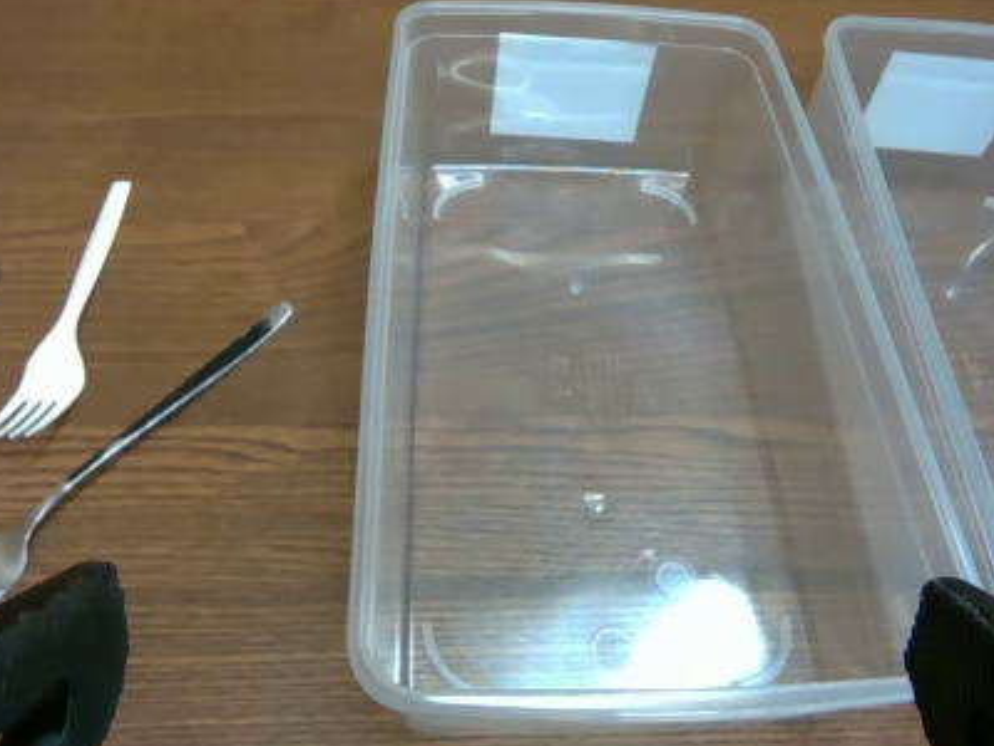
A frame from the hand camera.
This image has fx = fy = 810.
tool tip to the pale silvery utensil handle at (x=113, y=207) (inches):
15.8
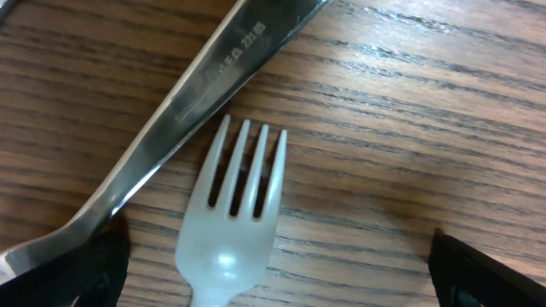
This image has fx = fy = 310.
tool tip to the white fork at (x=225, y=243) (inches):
0.7
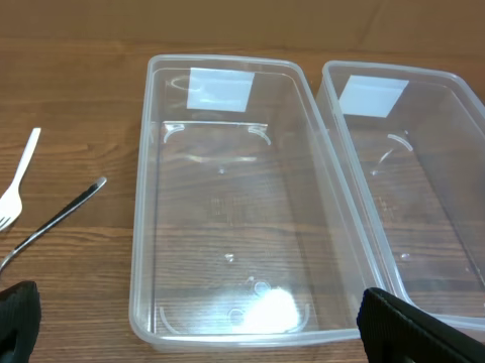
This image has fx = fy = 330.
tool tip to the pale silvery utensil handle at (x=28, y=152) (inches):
15.1
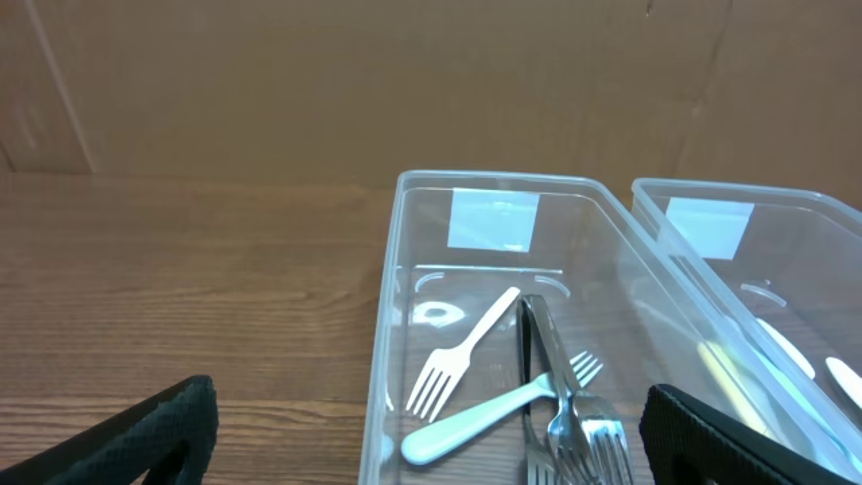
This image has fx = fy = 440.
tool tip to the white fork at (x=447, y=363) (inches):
8.5
